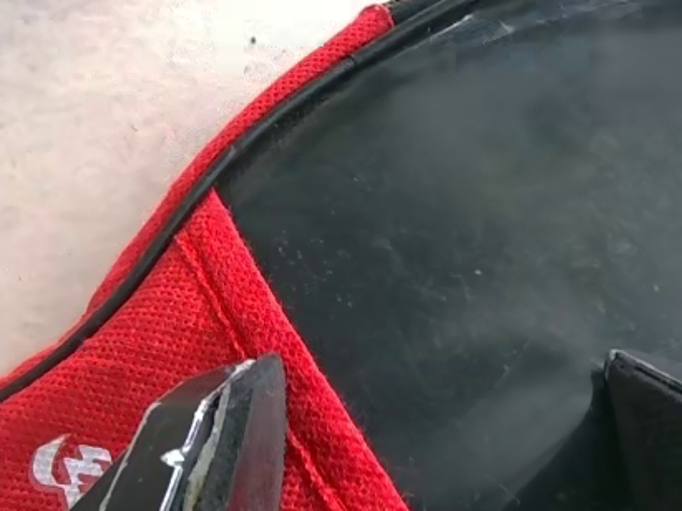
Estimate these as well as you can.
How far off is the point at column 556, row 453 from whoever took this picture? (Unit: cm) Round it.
~10 centimeters
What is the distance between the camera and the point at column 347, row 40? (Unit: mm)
~131 millimeters
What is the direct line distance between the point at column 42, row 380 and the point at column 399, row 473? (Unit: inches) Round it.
~2 inches
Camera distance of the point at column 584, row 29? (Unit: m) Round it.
~0.13 meters
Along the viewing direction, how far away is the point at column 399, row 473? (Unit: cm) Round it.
~10 centimeters
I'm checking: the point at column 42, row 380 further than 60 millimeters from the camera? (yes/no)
yes
